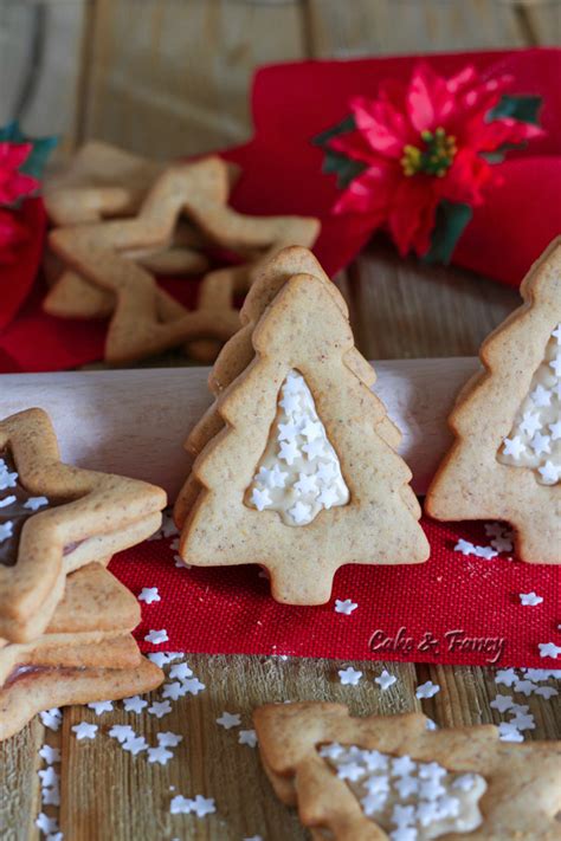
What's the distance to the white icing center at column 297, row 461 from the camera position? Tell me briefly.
0.50 m from the camera.
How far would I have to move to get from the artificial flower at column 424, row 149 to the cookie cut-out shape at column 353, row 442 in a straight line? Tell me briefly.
Close to 0.15 m.
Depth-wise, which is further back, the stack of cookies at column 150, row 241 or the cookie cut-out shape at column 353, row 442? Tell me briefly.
The farther one is the stack of cookies.
